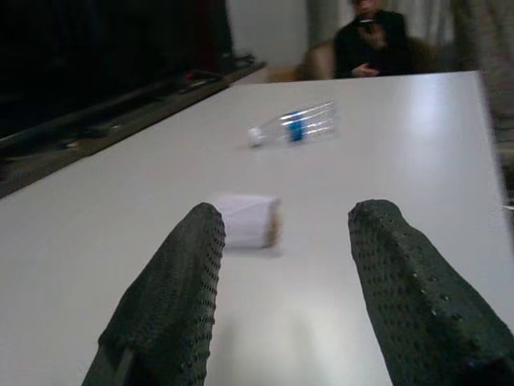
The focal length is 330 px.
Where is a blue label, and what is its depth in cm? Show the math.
Location: (297, 125)
Opposite edges: (295, 112), (295, 141)
Span in pixels = 141 - 112 = 29 px
True span ~ 4.7 cm
Depth = focal length * true span / span in pixels = 330 * 4.7 / 29 = 53.5 cm
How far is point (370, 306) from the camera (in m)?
0.09
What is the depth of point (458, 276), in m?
0.06
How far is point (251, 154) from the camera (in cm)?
54.0
